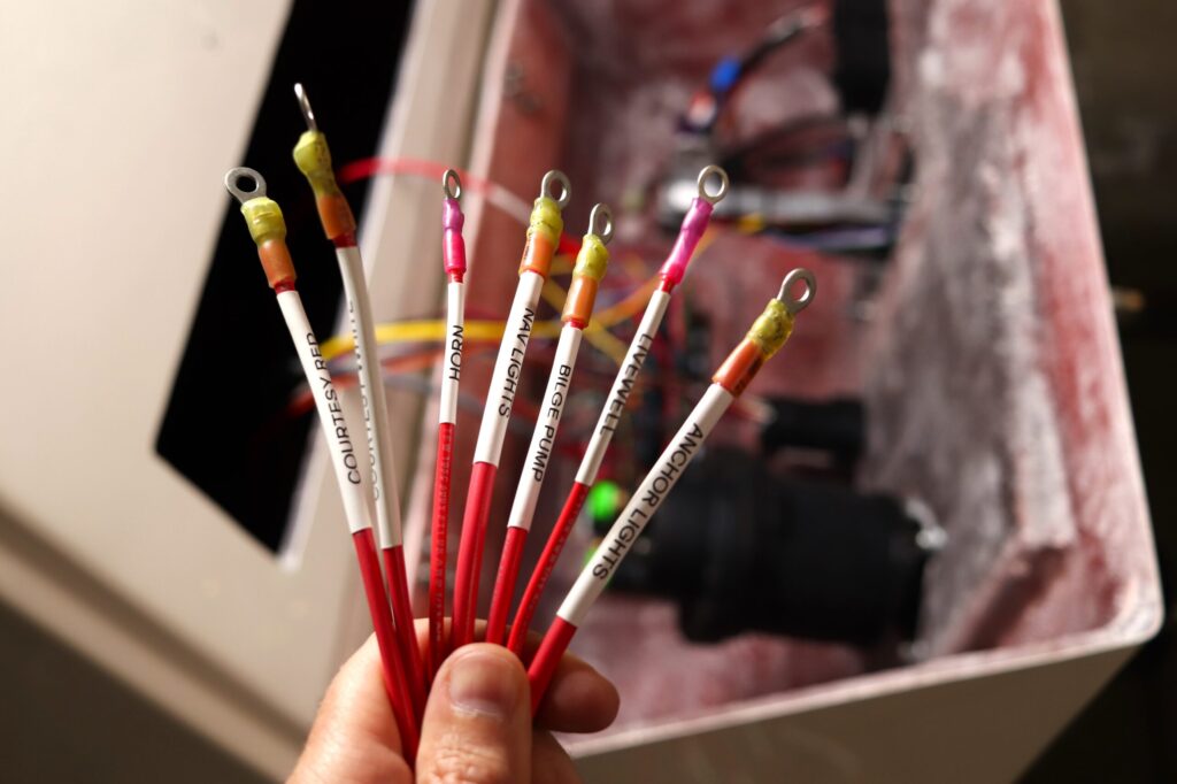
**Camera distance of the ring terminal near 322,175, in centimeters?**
approximately 18.6 cm

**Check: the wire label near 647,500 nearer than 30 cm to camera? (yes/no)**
yes

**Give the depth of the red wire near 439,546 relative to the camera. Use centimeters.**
approximately 20.4 cm

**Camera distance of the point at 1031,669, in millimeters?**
approximately 296 mm

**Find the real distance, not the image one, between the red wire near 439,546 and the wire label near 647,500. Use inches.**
approximately 1.7 in

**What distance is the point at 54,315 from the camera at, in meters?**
approximately 0.259 m

